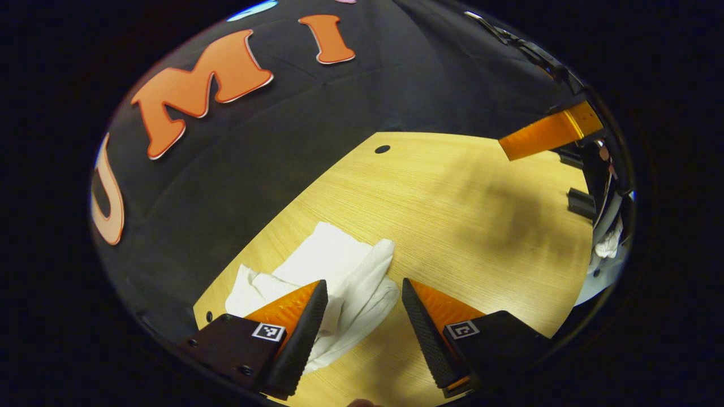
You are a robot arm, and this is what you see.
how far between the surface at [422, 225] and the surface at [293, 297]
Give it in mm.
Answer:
211 mm
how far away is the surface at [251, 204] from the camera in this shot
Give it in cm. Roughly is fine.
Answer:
40 cm
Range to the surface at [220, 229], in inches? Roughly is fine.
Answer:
14 in
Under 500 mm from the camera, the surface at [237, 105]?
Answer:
yep
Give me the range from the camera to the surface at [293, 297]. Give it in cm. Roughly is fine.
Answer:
10 cm
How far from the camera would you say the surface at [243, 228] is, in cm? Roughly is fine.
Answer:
41 cm
